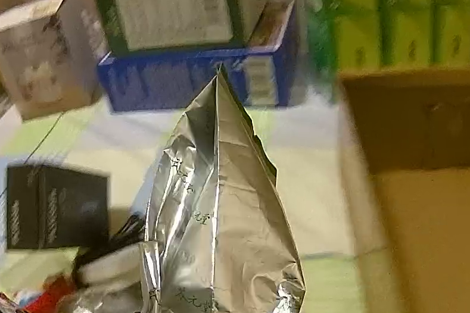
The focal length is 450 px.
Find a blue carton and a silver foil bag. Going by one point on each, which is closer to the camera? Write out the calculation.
Blue carton: pixel (164, 78), depth ~ 61.9 cm
Silver foil bag: pixel (230, 272), depth ~ 13.0 cm
Depths: 13.0 < 61.9
Closer to the camera: silver foil bag
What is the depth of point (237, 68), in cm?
58.1
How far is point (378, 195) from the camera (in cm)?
45.2
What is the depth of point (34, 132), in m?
0.694
